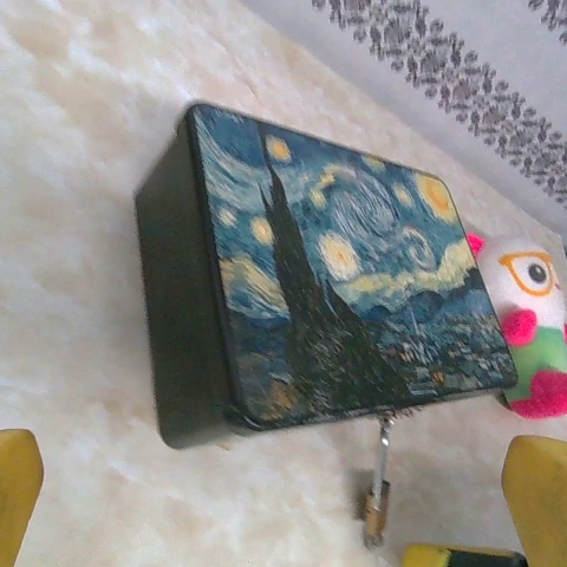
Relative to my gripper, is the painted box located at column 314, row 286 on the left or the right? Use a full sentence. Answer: From the hand's current position, the painted box located at column 314, row 286 is to the right.
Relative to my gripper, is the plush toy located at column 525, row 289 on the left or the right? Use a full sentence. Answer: From the hand's current position, the plush toy located at column 525, row 289 is to the right.
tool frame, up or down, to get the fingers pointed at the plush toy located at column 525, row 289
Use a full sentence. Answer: In the tool frame, the vertical direction toward the plush toy located at column 525, row 289 is down.
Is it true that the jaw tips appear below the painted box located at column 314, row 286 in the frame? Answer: Yes.
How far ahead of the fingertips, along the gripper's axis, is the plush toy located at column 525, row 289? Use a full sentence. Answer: The along-axis distance from the fingertips to the plush toy located at column 525, row 289 works out to 0.329 m.
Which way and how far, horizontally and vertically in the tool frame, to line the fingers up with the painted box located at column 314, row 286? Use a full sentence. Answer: The sideways and vertical offset from the gripper's axis to the painted box located at column 314, row 286 is 0.023 m to the right and 0.038 m down.
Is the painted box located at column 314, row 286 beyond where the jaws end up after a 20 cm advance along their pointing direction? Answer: no
